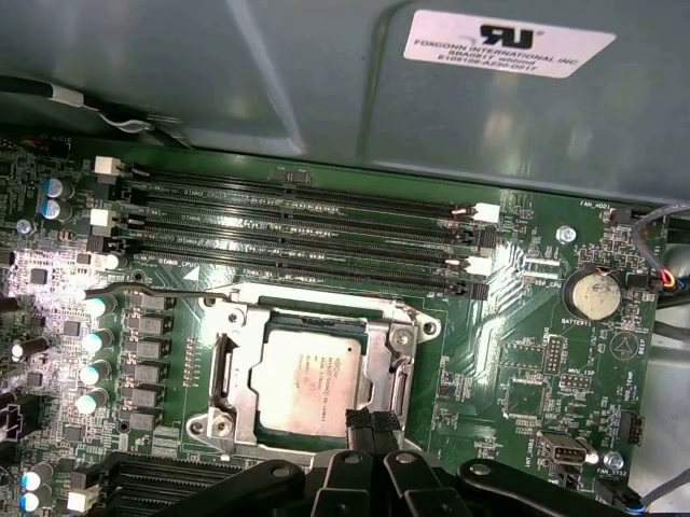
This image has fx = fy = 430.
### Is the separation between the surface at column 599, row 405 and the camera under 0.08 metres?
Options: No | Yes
No

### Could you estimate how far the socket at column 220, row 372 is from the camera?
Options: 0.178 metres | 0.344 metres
0.178 metres

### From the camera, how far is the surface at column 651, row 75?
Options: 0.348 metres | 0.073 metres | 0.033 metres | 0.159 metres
0.073 metres

